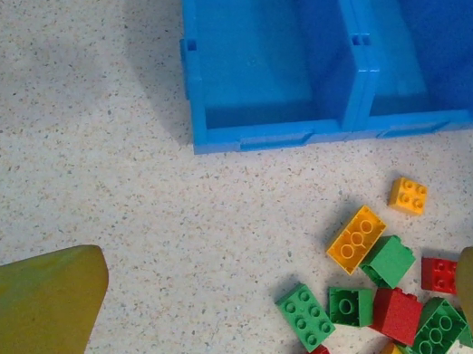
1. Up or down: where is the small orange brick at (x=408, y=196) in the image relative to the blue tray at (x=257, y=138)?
down
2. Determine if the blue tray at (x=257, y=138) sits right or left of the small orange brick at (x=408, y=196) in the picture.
left
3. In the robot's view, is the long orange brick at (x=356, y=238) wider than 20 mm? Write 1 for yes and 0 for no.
1
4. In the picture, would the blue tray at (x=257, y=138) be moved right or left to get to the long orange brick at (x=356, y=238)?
right
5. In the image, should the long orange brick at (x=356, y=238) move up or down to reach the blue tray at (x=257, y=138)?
up
